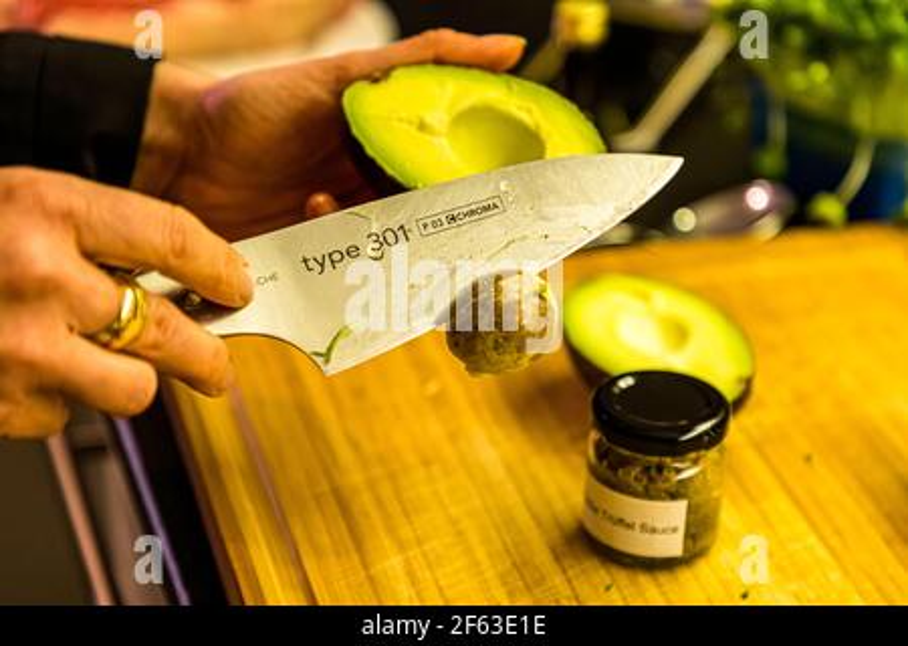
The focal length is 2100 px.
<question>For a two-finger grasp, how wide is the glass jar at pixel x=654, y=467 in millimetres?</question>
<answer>49</answer>
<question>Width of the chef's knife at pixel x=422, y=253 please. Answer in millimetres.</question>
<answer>45</answer>
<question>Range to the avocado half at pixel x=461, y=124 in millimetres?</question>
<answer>788</answer>
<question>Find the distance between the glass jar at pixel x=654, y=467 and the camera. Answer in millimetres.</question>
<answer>760</answer>
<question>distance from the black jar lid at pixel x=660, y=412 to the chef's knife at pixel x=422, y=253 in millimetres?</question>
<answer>106</answer>
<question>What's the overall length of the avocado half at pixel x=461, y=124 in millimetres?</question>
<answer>93</answer>
